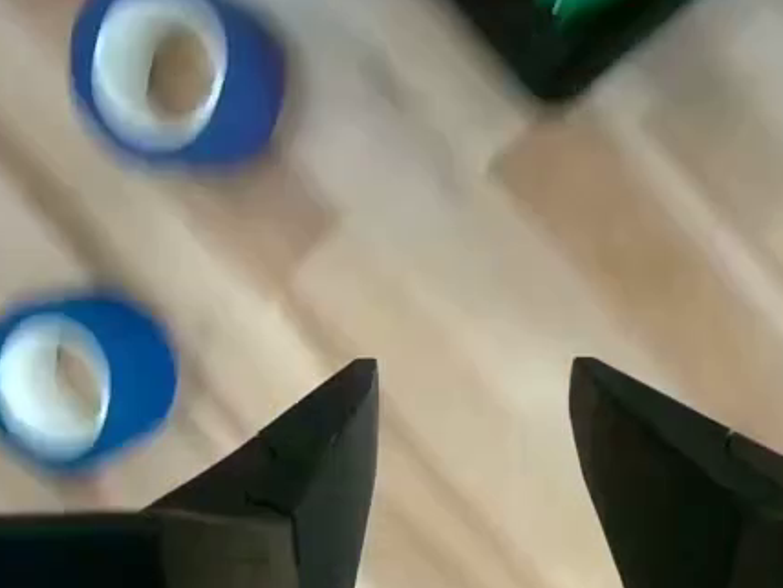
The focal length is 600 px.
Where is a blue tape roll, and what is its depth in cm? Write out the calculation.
Pixel: (63, 435)
Opposite edges: (64, 297), (88, 469)
Apparent size = √((88 − 64)² + (469 − 297)²) = 174 px
True size ≈ 5.9 cm
Distance from the camera = focal length × true size / apparent size = 600 × 5.9 / 174 = 20.3 cm
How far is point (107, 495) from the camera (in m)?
0.228
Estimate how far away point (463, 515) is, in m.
0.203
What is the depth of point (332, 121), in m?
0.195
